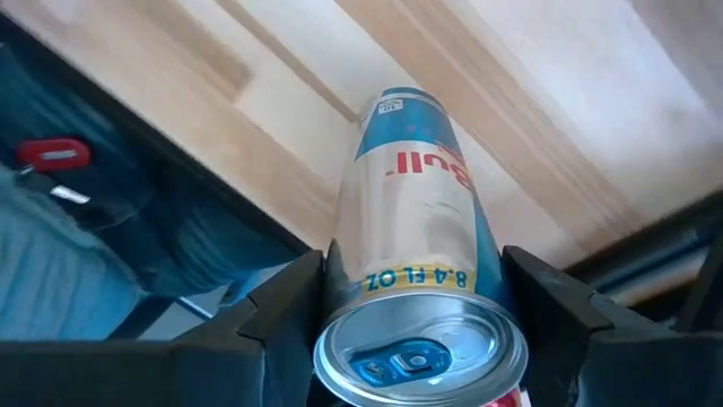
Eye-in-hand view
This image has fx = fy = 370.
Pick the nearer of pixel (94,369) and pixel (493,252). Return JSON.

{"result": "pixel (94,369)"}

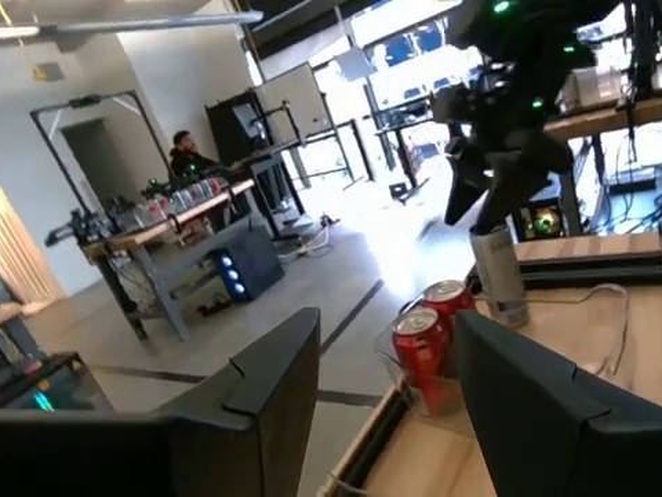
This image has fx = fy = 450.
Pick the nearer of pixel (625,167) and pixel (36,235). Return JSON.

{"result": "pixel (625,167)"}

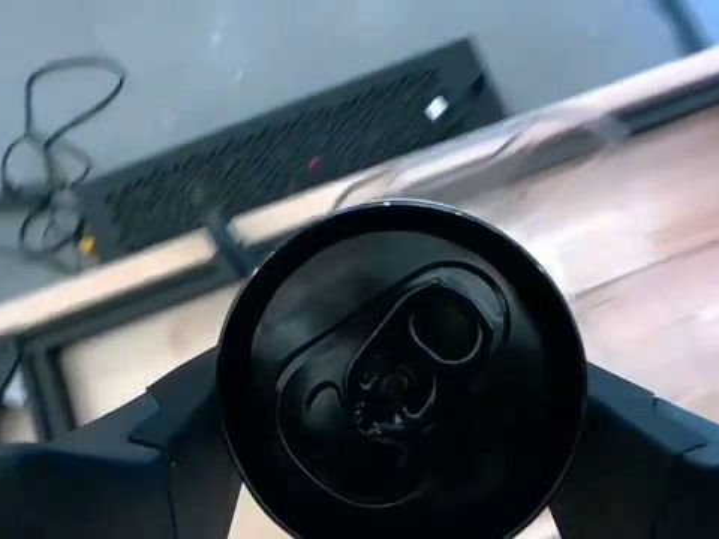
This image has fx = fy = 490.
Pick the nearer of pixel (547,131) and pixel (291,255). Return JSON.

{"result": "pixel (291,255)"}

